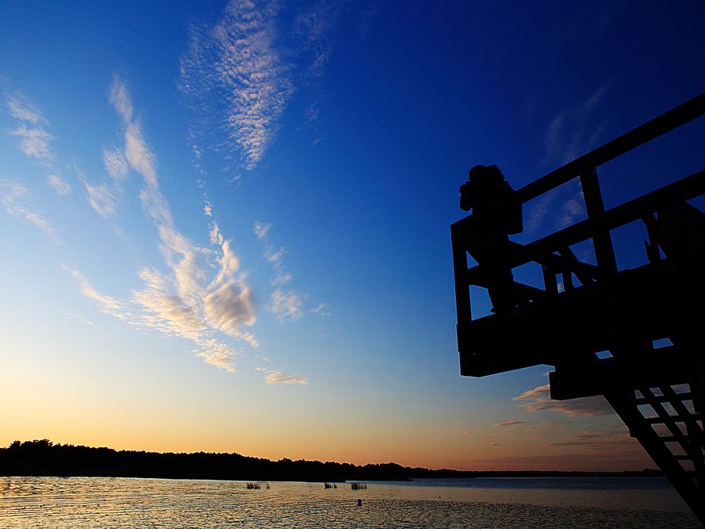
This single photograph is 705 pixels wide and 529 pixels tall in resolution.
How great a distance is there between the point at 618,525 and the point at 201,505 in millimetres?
44719

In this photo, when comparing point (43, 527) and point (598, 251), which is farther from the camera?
point (43, 527)

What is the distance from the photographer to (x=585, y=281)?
504 cm

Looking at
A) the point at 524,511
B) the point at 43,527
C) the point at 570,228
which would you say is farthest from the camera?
the point at 524,511

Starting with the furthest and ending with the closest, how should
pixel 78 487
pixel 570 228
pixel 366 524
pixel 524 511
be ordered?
pixel 78 487, pixel 524 511, pixel 366 524, pixel 570 228

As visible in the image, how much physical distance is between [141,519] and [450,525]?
26.8 meters

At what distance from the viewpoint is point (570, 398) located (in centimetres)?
456

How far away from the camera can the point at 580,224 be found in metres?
3.83

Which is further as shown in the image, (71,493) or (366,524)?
(71,493)

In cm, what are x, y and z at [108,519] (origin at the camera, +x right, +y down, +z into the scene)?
(-1984, 2071, 3459)

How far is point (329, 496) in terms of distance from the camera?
7707cm

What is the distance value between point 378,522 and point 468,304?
137 feet

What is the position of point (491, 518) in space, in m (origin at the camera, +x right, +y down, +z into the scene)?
(14.92, 27.33, 46.75)

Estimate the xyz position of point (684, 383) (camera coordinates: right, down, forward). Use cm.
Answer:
(325, 116, 428)

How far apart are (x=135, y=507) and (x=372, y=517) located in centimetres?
2493

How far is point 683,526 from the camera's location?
41.2 m

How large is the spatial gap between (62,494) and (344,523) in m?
44.6

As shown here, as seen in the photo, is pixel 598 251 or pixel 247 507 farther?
pixel 247 507

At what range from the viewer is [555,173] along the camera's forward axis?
4070 millimetres

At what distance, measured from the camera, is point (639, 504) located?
74.1m

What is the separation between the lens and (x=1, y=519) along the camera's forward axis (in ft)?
103

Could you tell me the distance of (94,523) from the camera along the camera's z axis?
32525 millimetres

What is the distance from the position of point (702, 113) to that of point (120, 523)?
41459 mm
